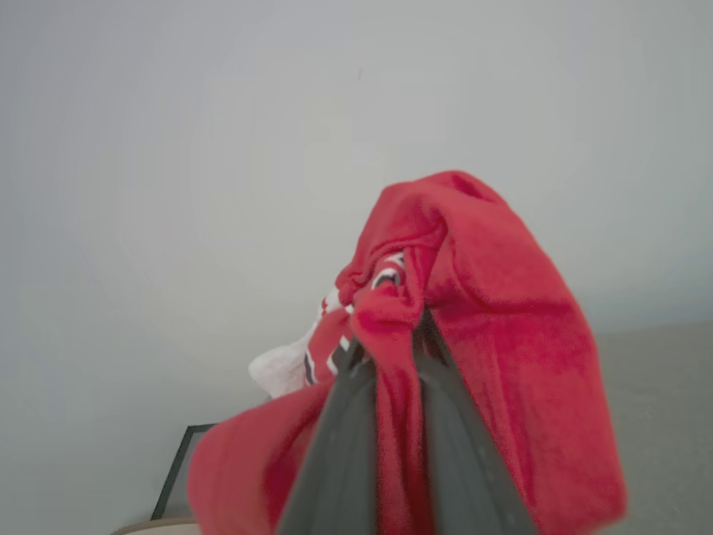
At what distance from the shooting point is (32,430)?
0.646m

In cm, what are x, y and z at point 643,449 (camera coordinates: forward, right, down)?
(34.3, 29.4, 18.9)

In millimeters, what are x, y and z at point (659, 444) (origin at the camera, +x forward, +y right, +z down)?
(342, 312, 185)

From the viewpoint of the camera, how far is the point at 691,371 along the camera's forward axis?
0.394 metres

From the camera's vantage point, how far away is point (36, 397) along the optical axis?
2.135ft

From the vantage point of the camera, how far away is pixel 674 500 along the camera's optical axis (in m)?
0.302

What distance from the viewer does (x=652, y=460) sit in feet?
1.094

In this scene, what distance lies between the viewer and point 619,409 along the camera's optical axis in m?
0.380

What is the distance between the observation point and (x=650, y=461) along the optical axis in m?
0.333

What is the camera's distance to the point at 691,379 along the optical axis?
387mm

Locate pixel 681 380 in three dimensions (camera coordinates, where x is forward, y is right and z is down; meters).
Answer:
(0.390, 0.385, 0.136)

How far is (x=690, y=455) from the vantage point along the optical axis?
32.7cm
